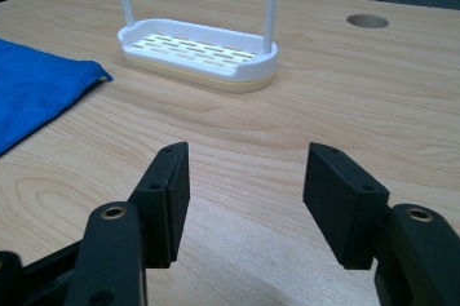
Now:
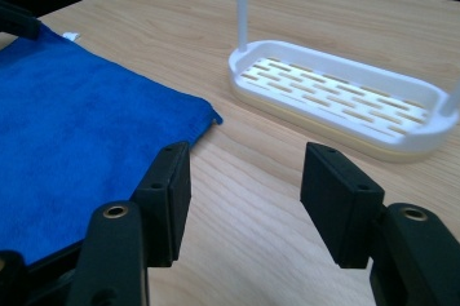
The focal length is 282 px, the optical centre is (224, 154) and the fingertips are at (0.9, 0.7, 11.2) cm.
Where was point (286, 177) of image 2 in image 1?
[154, 109]
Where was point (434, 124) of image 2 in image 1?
[258, 58]
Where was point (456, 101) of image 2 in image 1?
[268, 39]
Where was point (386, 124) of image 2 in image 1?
[232, 66]
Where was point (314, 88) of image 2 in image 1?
[187, 49]
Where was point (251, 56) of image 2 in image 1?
[139, 31]
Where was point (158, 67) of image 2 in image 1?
[65, 48]
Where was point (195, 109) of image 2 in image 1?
[86, 69]
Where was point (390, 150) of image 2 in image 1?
[232, 82]
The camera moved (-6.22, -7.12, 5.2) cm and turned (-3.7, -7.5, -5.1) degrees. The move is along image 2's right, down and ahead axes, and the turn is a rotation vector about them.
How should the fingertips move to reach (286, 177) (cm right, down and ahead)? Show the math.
Match in image 1: (154, 109)
Lens distortion: small
With the camera's turn undone = (154, 109) rotated by (3.7, 7.5, 5.1) degrees = (196, 87)
Parallax in x = 196 - 286 = -90 px
Pixels from centre = 196 - 224 = -28 px
Depth = (focal length * move right - pixels from centre * move ahead) / parallax = (282 * (-6.22) - (-28) * 5.2) / (-90) = (-1754.04 - (-145.6)) / (-90) = -1608.44 / (-90) = 17.9 cm
Right of the camera = (x - centre x) * depth / focal length = (286 - 224) * 17.9 / 282 = 3.9 cm
Down from the camera = (y - centre y) * depth / focal length = (177 - 154) * 17.9 / 282 = 1.5 cm
From the fingertips = (right, down, depth) - fingertips = (3.9, 1.5, 17.9) - (0.9, 0.7, 11.2) = (3.0, 0.8, 6.7) cm
Between the fingers? no
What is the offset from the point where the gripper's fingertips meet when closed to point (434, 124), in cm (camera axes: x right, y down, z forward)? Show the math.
Match in image 1: (258, 58)
Lens distortion: small
With the camera's turn undone = (258, 58) rotated by (3.7, 7.5, 5.1) degrees = (307, 40)
Parallax in x = 307 - 434 = -127 px
Pixels from centre = 307 - 224 = 83 px
Depth = (focal length * move right - pixels from centre * move ahead) / parallax = (282 * (-6.22) - 83 * 5.2) / (-127) = (-1754.04 - 431.6) / (-127) = -2185.64 / (-127) = 17.2 cm
Right of the camera ≈ 13.0 cm
Down from the camera ≈ -1.9 cm
From the fingertips = (right, down, depth) - fingertips = (13.0, -1.9, 17.2) - (0.9, 0.7, 11.2) = (12.1, -2.6, 6.0) cm
Between the fingers? no
